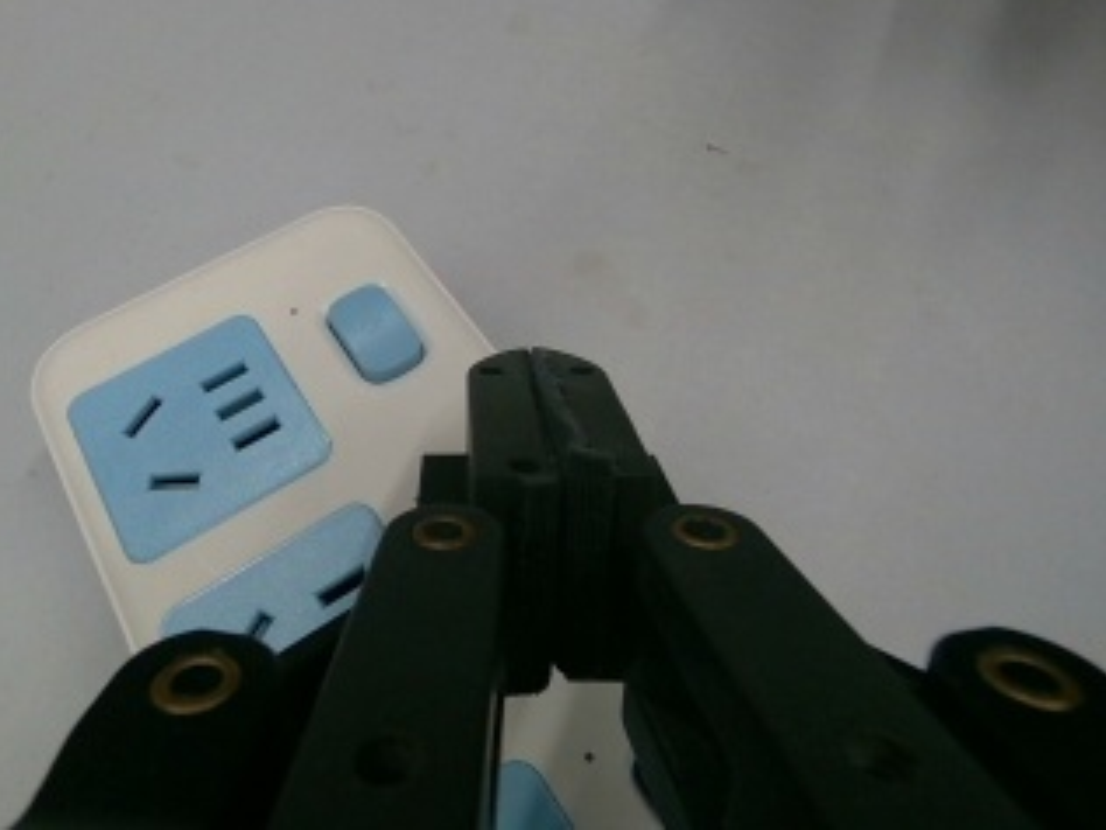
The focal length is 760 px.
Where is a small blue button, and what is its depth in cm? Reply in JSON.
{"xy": [376, 330], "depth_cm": 12.6}
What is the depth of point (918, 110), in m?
0.189
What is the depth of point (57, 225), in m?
0.181
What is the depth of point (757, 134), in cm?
18.5
